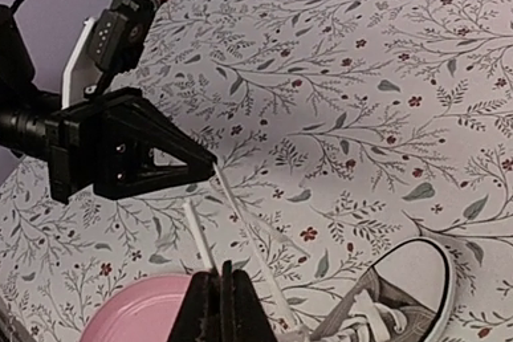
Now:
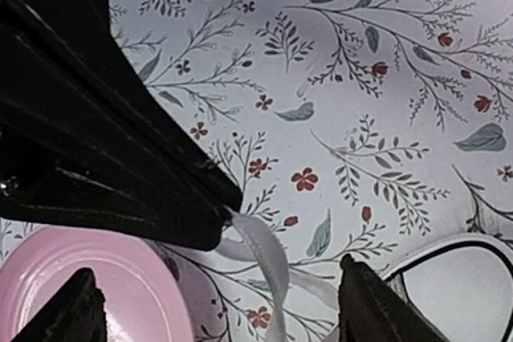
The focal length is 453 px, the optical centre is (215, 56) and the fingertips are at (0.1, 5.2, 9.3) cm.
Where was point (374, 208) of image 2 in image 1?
[355, 243]
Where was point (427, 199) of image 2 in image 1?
[388, 232]
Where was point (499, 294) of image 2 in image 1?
[440, 278]
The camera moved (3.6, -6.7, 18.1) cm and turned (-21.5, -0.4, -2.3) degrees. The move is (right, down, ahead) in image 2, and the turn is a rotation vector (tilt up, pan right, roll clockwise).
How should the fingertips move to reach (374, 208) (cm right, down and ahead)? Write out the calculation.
Match in image 1: (355, 243)
Lens distortion: too large to triangulate
Depth ≈ 26.0 cm
Right of the camera ≈ 9.9 cm
Down from the camera ≈ 9.5 cm
From the fingertips = (right, down, depth) - fingertips = (9.9, 9.5, 26.0) - (0.1, 5.2, 9.3) = (9.8, 4.3, 16.7) cm
Between the fingers? no
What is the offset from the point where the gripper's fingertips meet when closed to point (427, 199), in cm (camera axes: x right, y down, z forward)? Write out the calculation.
Match in image 1: (388, 232)
Lens distortion: too large to triangulate
Depth ≈ 24.8 cm
Right of the camera ≈ 13.0 cm
Down from the camera ≈ 8.8 cm
From the fingertips = (right, down, depth) - fingertips = (13.0, 8.8, 24.8) - (0.1, 5.2, 9.3) = (12.9, 3.6, 15.5) cm
Between the fingers? no
